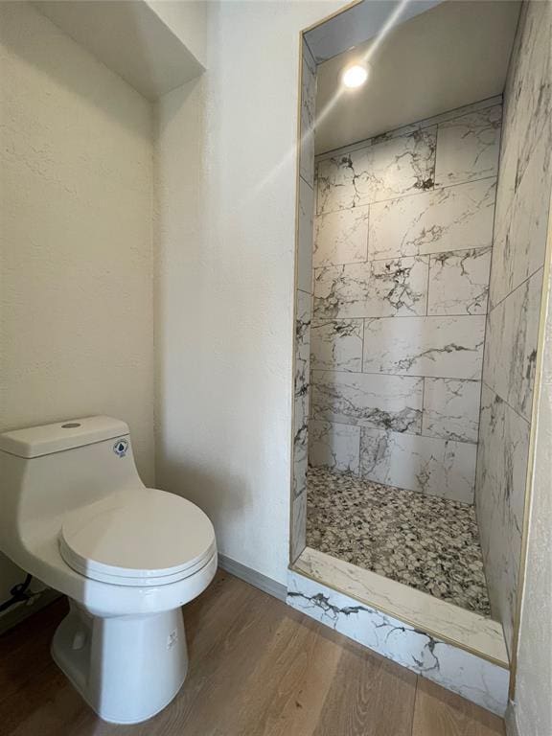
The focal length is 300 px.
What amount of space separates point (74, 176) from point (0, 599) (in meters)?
1.50

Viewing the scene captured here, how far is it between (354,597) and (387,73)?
7.28 feet

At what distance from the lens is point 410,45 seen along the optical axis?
1294 mm

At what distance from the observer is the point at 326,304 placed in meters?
2.18

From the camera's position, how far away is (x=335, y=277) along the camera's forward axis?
2123 millimetres

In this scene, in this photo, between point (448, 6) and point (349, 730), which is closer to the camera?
point (349, 730)

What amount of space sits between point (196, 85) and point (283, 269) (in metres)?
0.92

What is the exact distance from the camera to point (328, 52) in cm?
106

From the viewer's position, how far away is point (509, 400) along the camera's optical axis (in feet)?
3.20

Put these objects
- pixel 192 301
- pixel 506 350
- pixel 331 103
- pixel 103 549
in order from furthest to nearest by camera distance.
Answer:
1. pixel 331 103
2. pixel 192 301
3. pixel 506 350
4. pixel 103 549

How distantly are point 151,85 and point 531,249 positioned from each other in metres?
1.60

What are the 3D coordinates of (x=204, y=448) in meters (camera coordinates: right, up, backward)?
(-0.32, -0.36, -1.35)

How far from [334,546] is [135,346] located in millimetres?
1297

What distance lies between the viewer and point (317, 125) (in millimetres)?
1869

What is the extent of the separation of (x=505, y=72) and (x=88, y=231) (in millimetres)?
2041

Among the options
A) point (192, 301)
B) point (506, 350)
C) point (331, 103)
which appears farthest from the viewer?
point (331, 103)

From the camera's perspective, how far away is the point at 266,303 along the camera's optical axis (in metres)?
1.13

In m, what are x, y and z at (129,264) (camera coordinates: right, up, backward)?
(-0.65, 0.46, -1.35)

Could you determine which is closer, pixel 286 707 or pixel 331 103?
pixel 286 707

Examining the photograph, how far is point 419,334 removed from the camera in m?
1.86

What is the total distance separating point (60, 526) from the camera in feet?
3.05

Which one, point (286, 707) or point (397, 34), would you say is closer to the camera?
point (286, 707)

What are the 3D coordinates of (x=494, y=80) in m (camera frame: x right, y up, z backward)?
(1.07, 1.41, -1.48)
